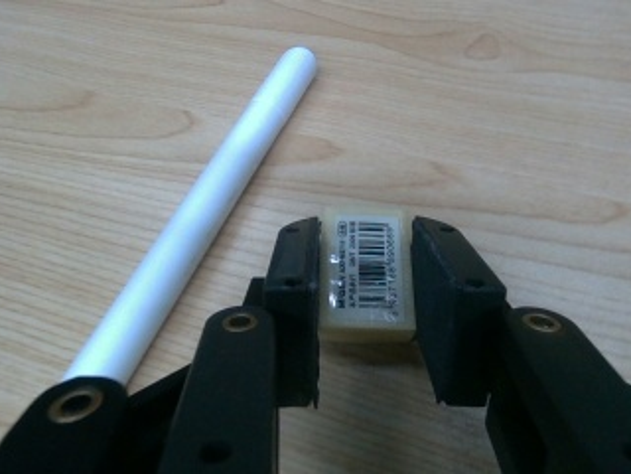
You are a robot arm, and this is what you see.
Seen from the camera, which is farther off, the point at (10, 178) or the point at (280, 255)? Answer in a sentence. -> The point at (10, 178) is further away.
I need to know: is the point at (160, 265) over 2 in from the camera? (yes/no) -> Yes
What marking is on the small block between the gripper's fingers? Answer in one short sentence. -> It has a label with a barcode and printed text.
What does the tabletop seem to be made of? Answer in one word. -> Wood
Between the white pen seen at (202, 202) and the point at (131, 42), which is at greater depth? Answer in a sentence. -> The point at (131, 42) is more distant.
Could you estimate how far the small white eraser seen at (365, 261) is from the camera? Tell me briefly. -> Around 3.6 in.
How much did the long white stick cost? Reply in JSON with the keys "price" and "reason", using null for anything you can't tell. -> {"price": null, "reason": "The photo doesn't show what the stick cost."}
